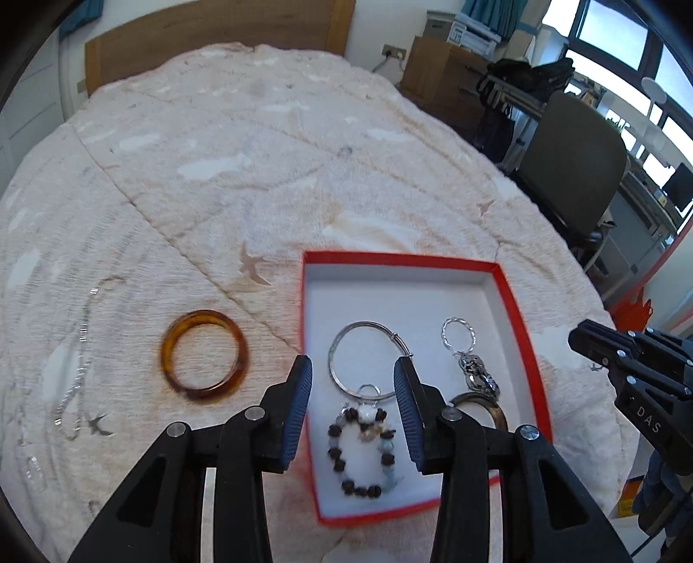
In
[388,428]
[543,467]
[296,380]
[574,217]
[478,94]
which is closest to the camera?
[543,467]

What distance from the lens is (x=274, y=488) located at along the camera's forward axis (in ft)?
0.467

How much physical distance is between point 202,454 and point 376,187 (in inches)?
14.38

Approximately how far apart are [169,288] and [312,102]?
607 mm

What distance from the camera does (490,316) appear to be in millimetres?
265

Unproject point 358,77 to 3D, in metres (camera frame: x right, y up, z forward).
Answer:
(0.023, 0.808, 0.746)

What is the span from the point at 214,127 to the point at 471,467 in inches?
23.80

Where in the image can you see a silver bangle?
[341,342]

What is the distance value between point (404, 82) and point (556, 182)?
4.096 ft

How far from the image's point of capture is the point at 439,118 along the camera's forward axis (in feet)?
4.260

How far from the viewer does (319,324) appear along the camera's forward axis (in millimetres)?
223

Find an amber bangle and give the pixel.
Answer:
(204, 355)

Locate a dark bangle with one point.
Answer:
(494, 405)

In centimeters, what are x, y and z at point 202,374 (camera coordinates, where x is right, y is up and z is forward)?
(-11.4, -6.1, 17.5)

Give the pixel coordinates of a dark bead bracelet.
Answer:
(361, 454)

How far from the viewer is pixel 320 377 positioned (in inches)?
7.84

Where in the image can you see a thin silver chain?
(79, 346)

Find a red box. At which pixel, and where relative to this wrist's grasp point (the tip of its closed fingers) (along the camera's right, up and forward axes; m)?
(515, 312), offset (0.165, 0.018, 0.103)

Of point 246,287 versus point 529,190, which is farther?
point 529,190

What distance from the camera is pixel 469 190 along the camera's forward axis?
40.0 centimetres

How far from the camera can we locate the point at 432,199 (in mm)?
361

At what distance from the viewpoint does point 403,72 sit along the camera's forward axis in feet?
4.278

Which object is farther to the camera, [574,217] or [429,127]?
[574,217]
